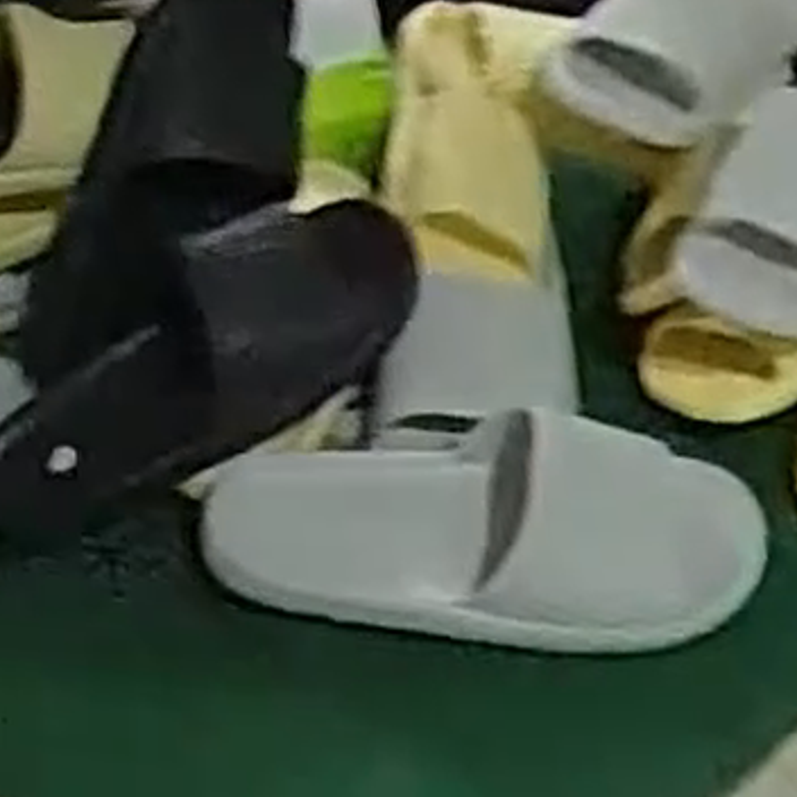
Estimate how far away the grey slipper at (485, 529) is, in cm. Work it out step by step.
Edge pixels: (211, 488), (766, 567)
Actual size across the view ≈ 29.2 cm
Size in the image = √((766 - 211)² + (567 - 488)²) = 561 px
Focal length ≈ 1730 px
Distance = focal length · actual size / size in the image = 1730 · 29.2 / 561 = 90.0 cm
